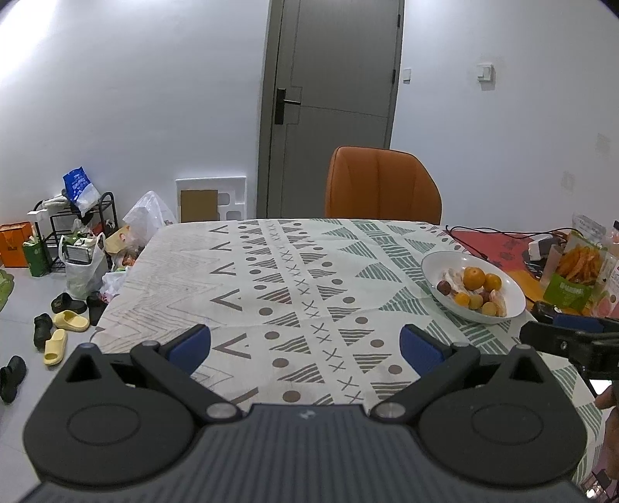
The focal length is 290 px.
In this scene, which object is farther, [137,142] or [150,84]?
[137,142]

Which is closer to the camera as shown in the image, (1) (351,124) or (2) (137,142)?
(2) (137,142)

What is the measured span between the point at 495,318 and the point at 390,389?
0.641ft

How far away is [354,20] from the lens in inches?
51.89

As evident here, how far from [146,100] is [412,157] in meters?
1.479

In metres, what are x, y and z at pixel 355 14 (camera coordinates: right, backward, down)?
(0.305, -1.299, -1.524)

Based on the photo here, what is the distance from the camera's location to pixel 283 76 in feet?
4.709

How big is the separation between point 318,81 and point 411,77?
57.1 centimetres

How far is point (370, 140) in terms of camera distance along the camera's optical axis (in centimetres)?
173.2

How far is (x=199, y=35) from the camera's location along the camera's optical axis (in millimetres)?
1190

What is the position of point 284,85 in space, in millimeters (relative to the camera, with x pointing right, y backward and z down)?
(-133, -1463, -1012)

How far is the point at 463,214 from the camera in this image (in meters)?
1.178

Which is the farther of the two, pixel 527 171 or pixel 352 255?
pixel 527 171

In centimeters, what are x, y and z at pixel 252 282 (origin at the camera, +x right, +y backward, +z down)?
(-8.0, -41.5, 3.5)

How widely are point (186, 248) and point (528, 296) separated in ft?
2.237

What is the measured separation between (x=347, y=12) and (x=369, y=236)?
1.641 meters

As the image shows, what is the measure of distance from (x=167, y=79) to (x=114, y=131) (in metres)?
0.452

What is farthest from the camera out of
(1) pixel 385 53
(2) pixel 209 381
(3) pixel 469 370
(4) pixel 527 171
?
(1) pixel 385 53

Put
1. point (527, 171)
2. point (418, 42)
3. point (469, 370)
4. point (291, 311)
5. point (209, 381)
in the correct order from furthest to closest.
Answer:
point (418, 42), point (527, 171), point (291, 311), point (209, 381), point (469, 370)

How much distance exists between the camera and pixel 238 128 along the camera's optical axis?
153.6 centimetres

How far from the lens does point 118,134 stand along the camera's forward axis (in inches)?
53.07

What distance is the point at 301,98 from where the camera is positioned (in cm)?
152.4

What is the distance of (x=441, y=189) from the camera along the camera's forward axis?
4.339 feet
